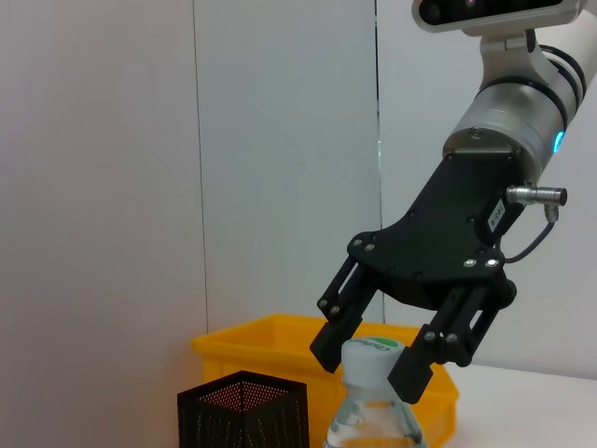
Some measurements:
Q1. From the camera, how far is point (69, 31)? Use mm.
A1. 474 mm.

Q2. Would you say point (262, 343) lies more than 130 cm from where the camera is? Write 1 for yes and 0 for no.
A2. 0

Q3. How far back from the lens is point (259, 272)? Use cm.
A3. 68 cm.

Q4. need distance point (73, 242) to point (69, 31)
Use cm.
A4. 17 cm.

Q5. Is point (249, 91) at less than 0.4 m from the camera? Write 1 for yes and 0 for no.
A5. 0

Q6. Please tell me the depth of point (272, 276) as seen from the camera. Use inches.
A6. 28 in.

